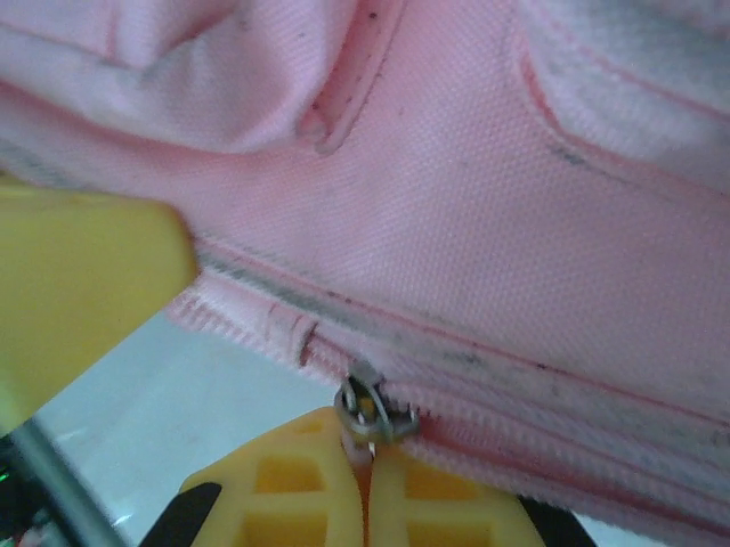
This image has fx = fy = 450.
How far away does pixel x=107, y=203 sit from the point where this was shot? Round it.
6 centimeters
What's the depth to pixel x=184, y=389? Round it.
26 centimeters
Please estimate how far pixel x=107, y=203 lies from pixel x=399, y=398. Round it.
5 centimeters
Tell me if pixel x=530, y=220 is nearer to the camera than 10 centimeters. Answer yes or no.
yes
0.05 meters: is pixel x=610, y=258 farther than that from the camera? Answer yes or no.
yes
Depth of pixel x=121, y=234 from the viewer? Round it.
7 centimeters
